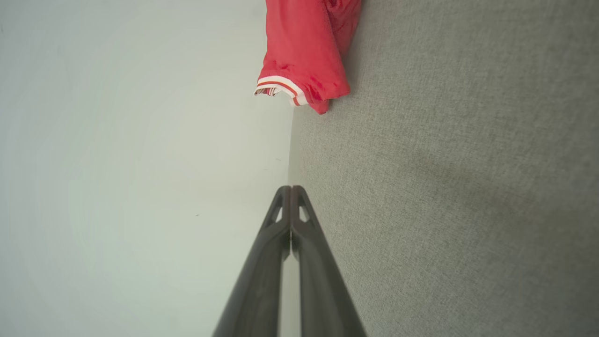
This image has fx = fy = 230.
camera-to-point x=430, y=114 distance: 14.2 centimetres
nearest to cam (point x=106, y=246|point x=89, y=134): Point x=89, y=134
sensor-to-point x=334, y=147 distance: 24.0 centimetres
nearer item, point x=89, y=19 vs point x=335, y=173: Point x=335, y=173
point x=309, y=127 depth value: 31.0 centimetres
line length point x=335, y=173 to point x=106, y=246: 71.1 centimetres
